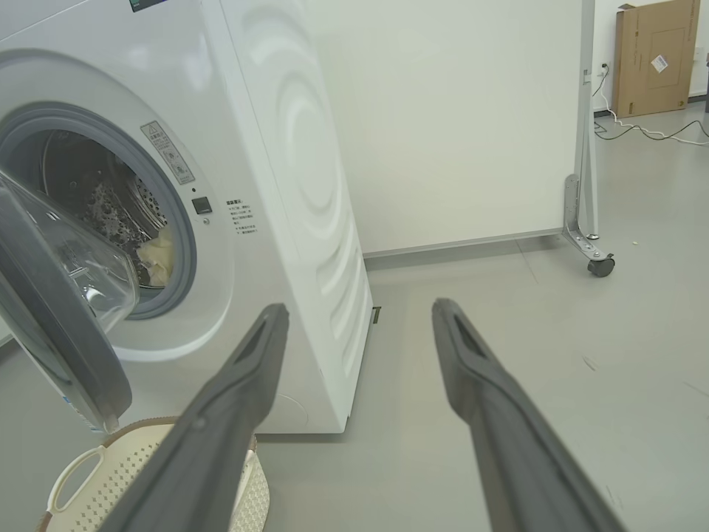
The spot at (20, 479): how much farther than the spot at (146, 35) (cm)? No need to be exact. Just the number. 36
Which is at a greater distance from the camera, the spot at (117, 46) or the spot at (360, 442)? spot at (360, 442)
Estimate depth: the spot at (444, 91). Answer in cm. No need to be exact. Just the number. 93
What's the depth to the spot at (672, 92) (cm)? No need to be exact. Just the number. 229
